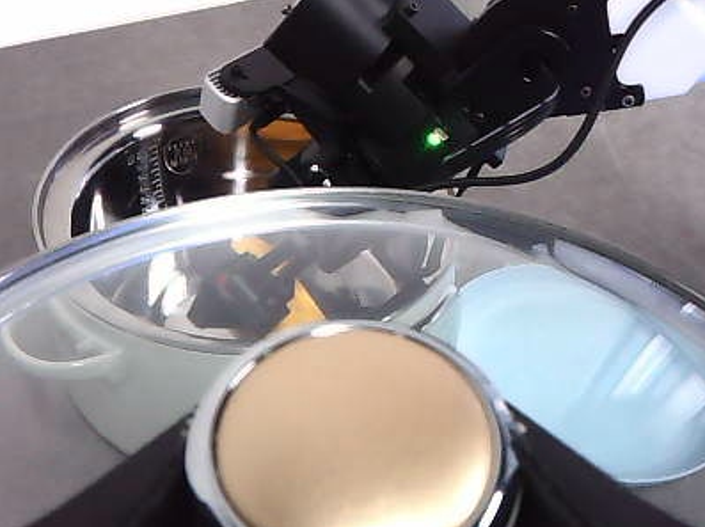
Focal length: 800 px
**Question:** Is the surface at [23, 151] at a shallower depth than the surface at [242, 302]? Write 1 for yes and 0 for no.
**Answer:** 0

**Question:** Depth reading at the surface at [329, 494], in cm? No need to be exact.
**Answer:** 9 cm.

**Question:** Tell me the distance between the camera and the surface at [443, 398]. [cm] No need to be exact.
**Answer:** 10 cm.

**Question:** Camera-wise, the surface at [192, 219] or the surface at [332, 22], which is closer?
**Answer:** The surface at [192, 219].

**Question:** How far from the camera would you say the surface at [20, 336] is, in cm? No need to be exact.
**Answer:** 18 cm.

